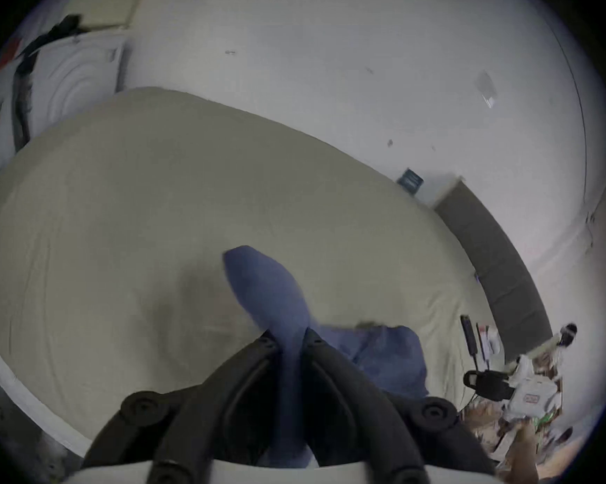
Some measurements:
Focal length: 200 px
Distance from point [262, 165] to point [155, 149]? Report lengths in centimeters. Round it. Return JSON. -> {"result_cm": 25}
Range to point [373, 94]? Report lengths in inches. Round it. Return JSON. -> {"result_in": 28}
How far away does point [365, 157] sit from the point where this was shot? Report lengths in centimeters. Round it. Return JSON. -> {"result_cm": 98}
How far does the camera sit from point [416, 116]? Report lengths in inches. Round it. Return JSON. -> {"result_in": 30}
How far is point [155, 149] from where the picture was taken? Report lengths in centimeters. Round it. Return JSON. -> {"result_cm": 32}
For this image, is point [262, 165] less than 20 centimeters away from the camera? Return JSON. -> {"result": false}
